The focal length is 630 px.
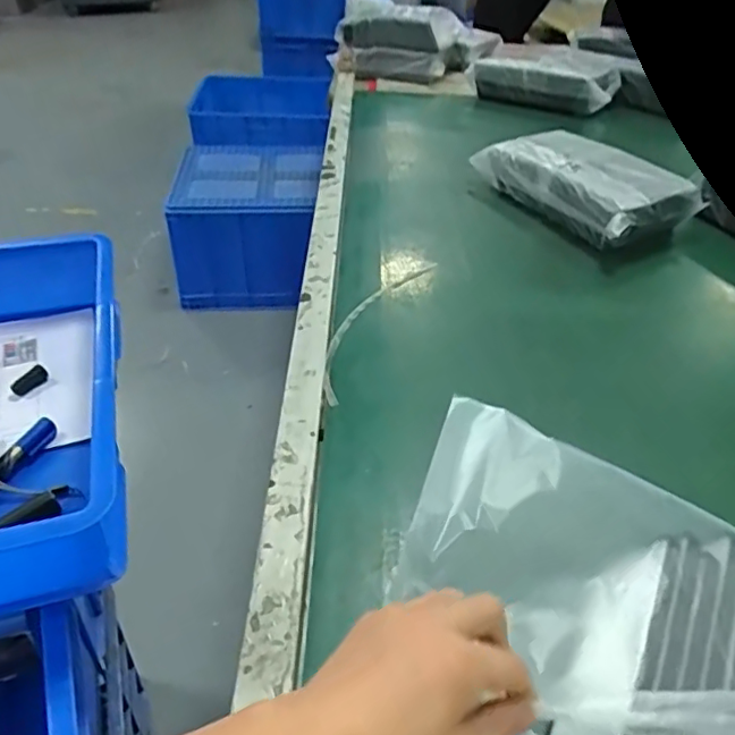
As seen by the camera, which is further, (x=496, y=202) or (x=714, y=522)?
(x=496, y=202)

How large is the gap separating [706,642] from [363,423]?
35.6cm

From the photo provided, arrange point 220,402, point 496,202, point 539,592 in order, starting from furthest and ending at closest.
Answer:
point 220,402, point 496,202, point 539,592

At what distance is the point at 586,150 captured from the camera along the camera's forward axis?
104.3cm

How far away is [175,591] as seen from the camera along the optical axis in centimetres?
185.1

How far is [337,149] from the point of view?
45.95 inches

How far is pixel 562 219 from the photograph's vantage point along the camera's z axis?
3.218 feet

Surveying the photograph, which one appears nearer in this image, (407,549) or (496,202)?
(407,549)

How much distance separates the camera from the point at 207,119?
2.27m

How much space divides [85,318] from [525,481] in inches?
20.47

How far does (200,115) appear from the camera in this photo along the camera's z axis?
7.446 ft

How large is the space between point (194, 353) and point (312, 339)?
1.23m

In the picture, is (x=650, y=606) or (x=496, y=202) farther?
(x=496, y=202)

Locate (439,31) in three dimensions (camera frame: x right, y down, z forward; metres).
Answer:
(0.182, -0.848, 1.597)

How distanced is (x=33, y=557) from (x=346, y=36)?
1443 millimetres

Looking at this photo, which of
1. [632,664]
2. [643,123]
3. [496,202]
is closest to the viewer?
[632,664]

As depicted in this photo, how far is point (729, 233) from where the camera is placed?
0.95m

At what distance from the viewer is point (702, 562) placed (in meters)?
0.46

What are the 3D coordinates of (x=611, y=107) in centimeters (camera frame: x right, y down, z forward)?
(53.6, -57.1, 138.9)

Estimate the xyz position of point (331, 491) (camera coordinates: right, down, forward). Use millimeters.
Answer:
(-33, 115, 588)

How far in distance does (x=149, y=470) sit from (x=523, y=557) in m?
1.70

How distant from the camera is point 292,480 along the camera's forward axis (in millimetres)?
584

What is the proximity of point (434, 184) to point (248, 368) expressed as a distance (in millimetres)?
962
